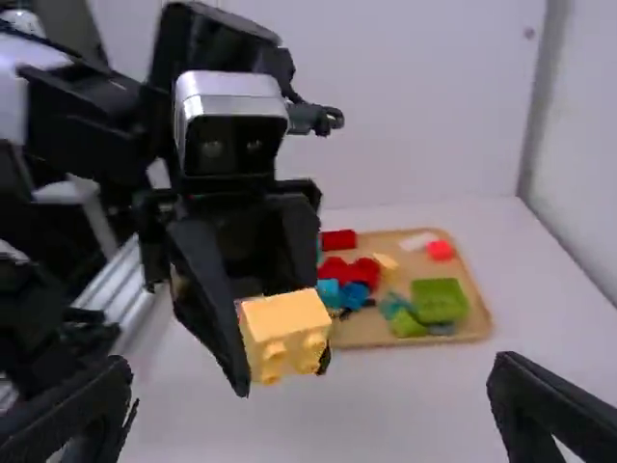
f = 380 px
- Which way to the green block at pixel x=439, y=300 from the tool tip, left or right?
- Right
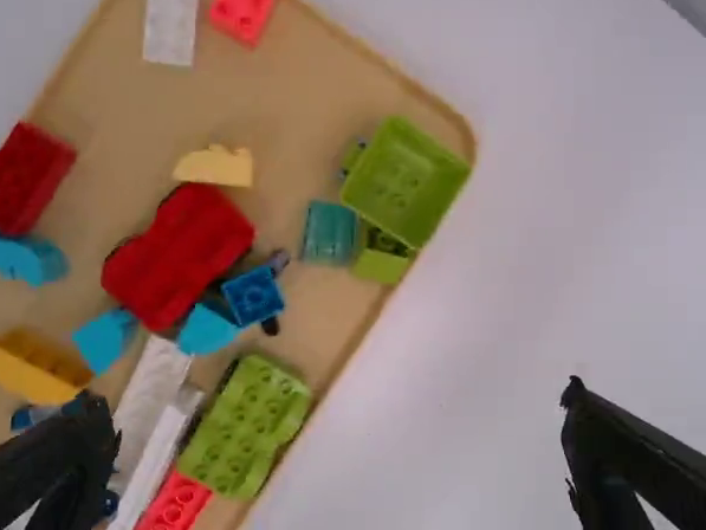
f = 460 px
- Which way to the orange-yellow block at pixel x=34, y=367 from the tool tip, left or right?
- Left
